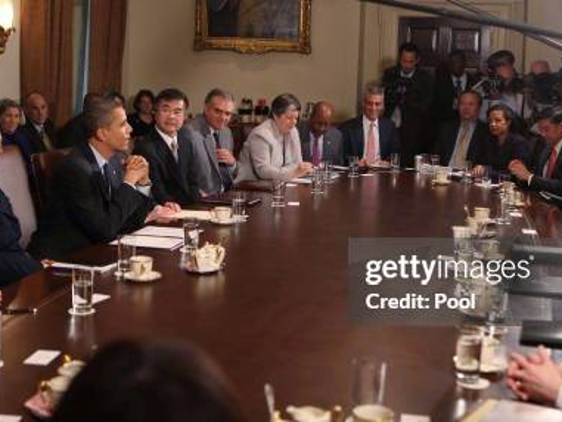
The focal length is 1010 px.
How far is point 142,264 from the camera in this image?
3.07 meters

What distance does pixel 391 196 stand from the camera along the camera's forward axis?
5434 millimetres

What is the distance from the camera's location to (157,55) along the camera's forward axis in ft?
35.4

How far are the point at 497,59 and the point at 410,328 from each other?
7.05 meters

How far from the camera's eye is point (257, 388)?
2093mm

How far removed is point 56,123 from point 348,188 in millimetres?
3987

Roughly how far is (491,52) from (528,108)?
3.25 ft

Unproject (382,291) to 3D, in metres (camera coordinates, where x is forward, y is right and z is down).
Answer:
(3.05, 0.31, 0.24)

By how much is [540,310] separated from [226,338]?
3.07 ft

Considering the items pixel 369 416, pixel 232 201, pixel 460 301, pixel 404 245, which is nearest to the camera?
pixel 369 416

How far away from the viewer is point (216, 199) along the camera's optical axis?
505 cm

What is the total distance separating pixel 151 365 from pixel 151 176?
14.9ft

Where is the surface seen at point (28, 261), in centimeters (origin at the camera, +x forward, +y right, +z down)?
(381, -95, 19)

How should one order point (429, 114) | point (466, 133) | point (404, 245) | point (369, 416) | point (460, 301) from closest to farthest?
point (369, 416) → point (460, 301) → point (404, 245) → point (466, 133) → point (429, 114)

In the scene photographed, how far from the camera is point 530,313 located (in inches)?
110

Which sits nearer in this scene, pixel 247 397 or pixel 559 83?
pixel 247 397

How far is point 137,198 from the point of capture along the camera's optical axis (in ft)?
14.7

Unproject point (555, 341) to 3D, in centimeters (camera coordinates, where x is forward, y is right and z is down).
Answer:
(249, 67, 32)

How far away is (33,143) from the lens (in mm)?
7989

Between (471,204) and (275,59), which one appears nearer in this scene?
(471,204)

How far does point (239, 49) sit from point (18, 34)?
112 inches

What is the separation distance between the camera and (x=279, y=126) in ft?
22.8

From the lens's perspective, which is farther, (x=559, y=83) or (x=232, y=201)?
(x=559, y=83)
